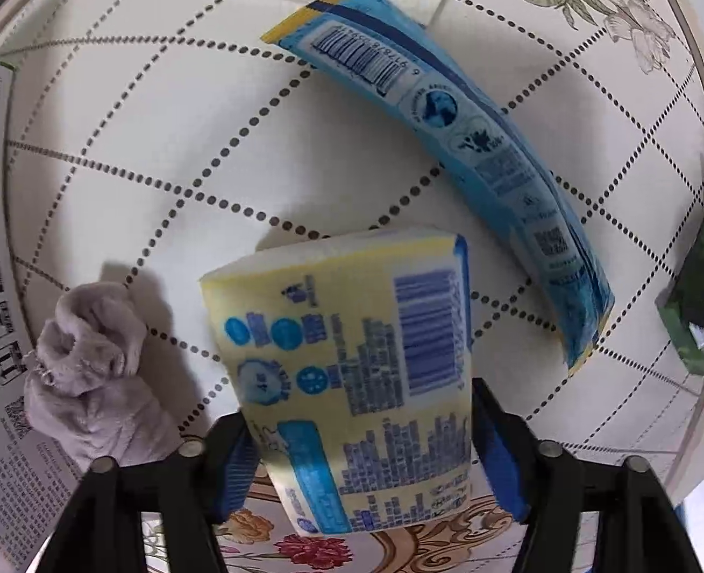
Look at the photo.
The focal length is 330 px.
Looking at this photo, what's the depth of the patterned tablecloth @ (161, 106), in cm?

Depth: 9.3 centimeters.

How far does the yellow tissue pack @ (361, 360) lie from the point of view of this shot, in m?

Roughly 0.077 meters.

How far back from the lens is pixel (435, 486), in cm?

8.5 centimeters, roughly.

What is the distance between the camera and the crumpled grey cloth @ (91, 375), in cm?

The camera is 9.6 centimeters from the crumpled grey cloth @ (91, 375).

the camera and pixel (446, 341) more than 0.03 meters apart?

yes

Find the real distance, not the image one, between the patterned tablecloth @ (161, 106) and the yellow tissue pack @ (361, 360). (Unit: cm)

It comes to 11.2 centimeters.

